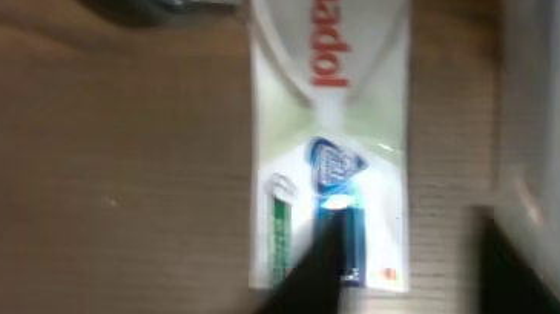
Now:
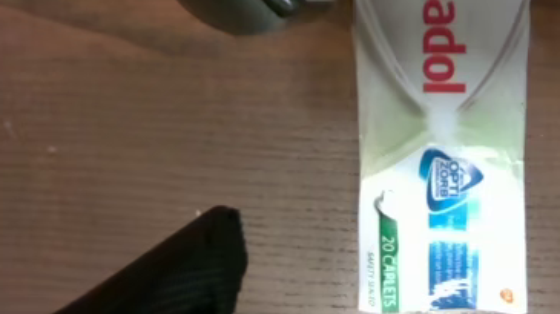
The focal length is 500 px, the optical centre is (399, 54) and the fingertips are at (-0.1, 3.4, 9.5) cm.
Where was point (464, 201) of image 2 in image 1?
[350, 186]
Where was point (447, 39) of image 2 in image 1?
[333, 38]
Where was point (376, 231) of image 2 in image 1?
[270, 214]
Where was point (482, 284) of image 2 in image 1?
[368, 263]
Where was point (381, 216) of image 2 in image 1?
[275, 200]
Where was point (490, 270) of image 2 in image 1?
[374, 251]
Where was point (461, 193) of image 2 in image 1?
[347, 179]
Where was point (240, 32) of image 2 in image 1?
[132, 27]
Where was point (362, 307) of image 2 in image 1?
[257, 285]
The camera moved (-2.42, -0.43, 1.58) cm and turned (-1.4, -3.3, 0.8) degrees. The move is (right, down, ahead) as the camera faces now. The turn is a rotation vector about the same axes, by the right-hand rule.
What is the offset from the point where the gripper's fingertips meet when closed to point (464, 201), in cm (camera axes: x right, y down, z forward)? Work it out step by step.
Same point in image 1: (350, 186)
Lens distortion: small
With the camera's turn undone = (350, 186) rotated by (1.4, 3.3, -0.8) degrees = (381, 173)
Disparity in x = 381 - 464 = -83 px
Pixels from centre = 381 - 399 = -18 px
Depth = (focal length × move right - pixels from centre × move ahead) / disparity = (500 × (-2.42) - (-18) × 1.58) / (-83) = (-1210 - (-28.44)) / (-83) = -1181.56 / (-83) = 14.2 cm
Right of the camera = (x - centre x) × depth / focal length = (464 - 399) × 14.2 / 500 = 1.8 cm
Down from the camera = (y - centre y) × depth / focal length = (201 - 54) × 14.2 / 500 = 4.2 cm
From the fingertips = (right, down, depth) - fingertips = (1.8, 4.2, 14.2) - (-0.1, 3.4, 9.5) = (1.9, 0.8, 4.7) cm
Between the fingers? no
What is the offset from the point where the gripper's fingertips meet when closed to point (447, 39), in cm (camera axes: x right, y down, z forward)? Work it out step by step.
Same point in image 1: (333, 38)
Lens distortion: small
With the camera's turn undone = (333, 38) rotated by (1.4, 3.3, -0.8) degrees = (362, 27)
Disparity in x = 362 - 447 = -85 px
Pixels from centre = 362 - 399 = -37 px
Depth = (focal length × move right - pixels from centre × move ahead) / disparity = (500 × (-2.42) - (-37) × 1.58) / (-85) = (-1210 - (-58.46)) / (-85) = -1151.54 / (-85) = 13.5 cm
Right of the camera = (x - centre x) × depth / focal length = (447 - 399) × 13.5 / 500 = 1.3 cm
Down from the camera = (y - centre y) × depth / focal length = (39 - 54) × 13.5 / 500 = -0.4 cm
From the fingertips = (right, down, depth) - fingertips = (1.3, -0.4, 13.5) - (-0.1, 3.4, 9.5) = (1.4, -3.8, 4.0) cm
Between the fingers? no
